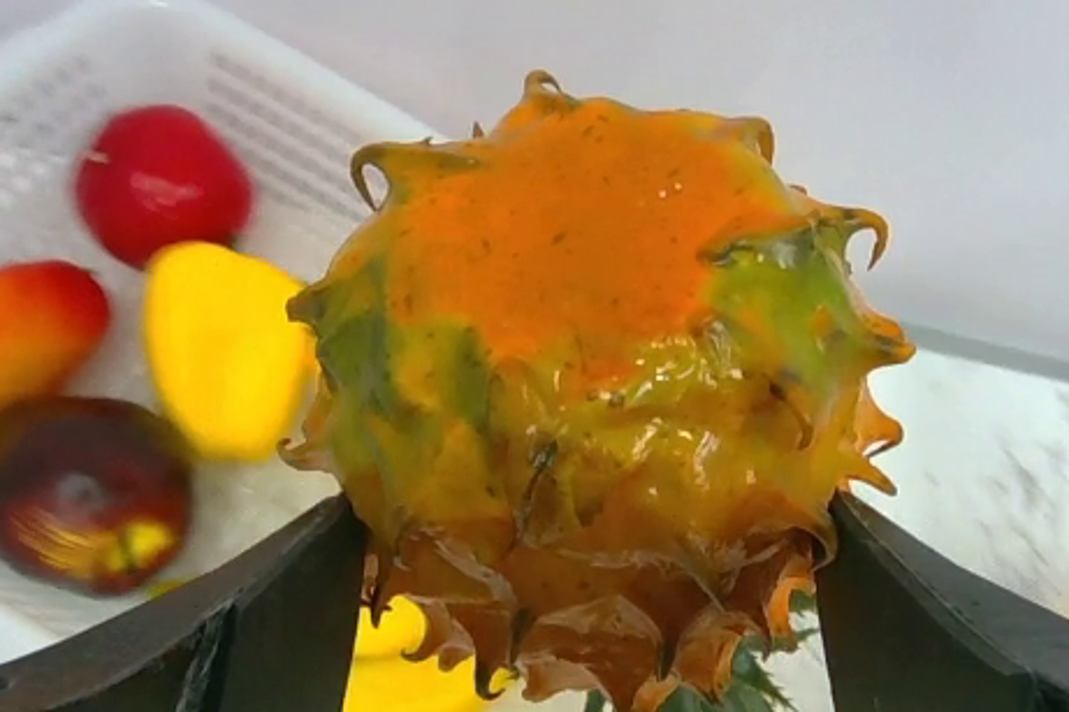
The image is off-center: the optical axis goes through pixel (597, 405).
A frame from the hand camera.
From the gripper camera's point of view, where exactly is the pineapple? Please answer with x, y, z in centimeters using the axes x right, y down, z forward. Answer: [-0.2, -0.3, 11.4]
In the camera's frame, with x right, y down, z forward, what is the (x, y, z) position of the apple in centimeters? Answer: [-19.0, -9.6, 39.2]
